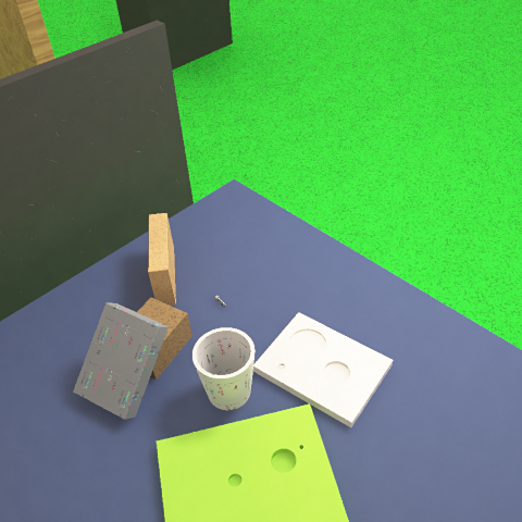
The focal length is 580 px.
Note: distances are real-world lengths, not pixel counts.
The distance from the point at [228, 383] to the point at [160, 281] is 19.5 cm.
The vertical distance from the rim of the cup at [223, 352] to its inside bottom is 7.2 cm.
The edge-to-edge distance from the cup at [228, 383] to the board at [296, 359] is 1.3 cm.
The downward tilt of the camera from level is 45°.
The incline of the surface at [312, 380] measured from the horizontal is 0°.
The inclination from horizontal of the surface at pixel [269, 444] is 0°.
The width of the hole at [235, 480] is 1.4 cm.
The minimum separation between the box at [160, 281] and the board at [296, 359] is 15.1 cm.
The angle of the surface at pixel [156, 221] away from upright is 90°.
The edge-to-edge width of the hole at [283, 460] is 2.7 cm.
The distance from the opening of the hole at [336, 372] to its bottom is 0.6 cm.
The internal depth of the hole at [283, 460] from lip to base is 0.9 cm.
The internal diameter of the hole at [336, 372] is 3.3 cm.
